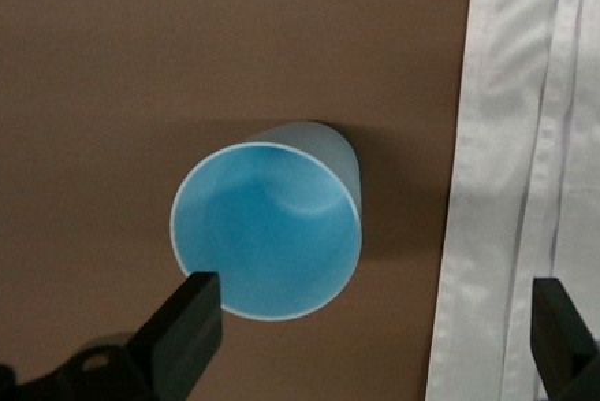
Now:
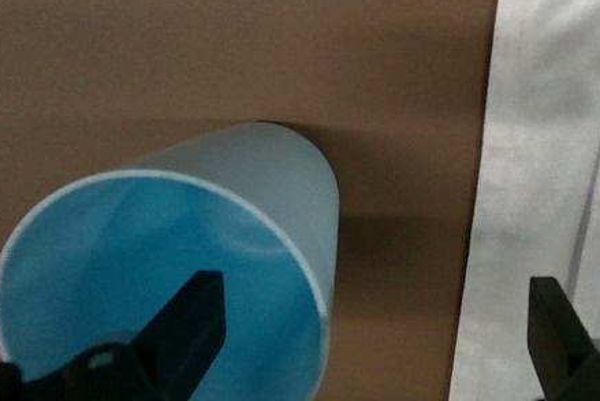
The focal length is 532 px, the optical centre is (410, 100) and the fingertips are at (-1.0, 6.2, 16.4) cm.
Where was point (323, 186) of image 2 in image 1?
[352, 163]
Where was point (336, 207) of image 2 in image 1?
[359, 177]
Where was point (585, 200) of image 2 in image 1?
[526, 174]
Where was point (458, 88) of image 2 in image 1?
[440, 97]
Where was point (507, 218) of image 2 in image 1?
[474, 187]
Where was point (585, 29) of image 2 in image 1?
[523, 59]
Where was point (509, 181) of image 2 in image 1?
[474, 161]
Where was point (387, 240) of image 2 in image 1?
[392, 203]
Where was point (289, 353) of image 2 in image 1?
[332, 264]
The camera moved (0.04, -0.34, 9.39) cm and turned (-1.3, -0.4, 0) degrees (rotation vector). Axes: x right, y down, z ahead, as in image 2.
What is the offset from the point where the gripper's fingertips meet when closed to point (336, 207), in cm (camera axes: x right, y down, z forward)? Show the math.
Same point in image 1: (359, 177)
Lens distortion: small
Without the rotation = (359, 177) rotated by (1.3, 0.4, 0) degrees = (363, 165)
Shift in y = 165 - 207 = -42 px
Pixels from centre = 165 - 100 = 65 px
Depth = (focal length × move down - pixels from centre × move ahead) / shift = (532 × (-0.34) - 65 × 9.39) / (-42) = (-180.88 - 610.35) / (-42) = -791.23 / (-42) = 18.8 cm
Right of the camera = (x - centre x) × depth / focal length = (336 - 410) × 18.8 / 532 = -2.6 cm
Down from the camera = (y - centre y) × depth / focal length = (207 - 100) × 18.8 / 532 = 3.8 cm
From the fingertips = (right, down, depth) - fingertips = (-2.6, 3.8, 18.8) - (-1.0, 6.2, 16.4) = (-1.6, -2.4, 2.4) cm
Is that point where the fingertips would close? no
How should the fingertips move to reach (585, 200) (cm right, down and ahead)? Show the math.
Same point in image 1: (526, 174)
Lens distortion: small
Without the rotation = (526, 174) rotated by (1.3, 0.4, 0) degrees = (530, 162)
Shift in x = 530 - 585 = -55 px
Pixels from centre = 530 - 410 = 120 px
Depth = (focal length × move right - pixels from centre × move ahead) / shift = (532 × 0.04 - 120 × 9.39) / (-55) = (21.28 - 1126.8) / (-55) = -1105.52 / (-55) = 20.1 cm
Right of the camera = (x - centre x) × depth / focal length = (585 - 410) × 20.1 / 532 = 6.6 cm
Down from the camera = (y - centre y) × depth / focal length = (200 - 100) × 20.1 / 532 = 3.8 cm
From the fingertips = (right, down, depth) - fingertips = (6.6, 3.8, 20.1) - (-1.0, 6.2, 16.4) = (7.6, -2.4, 3.7) cm
Is that point where the fingertips would close? no
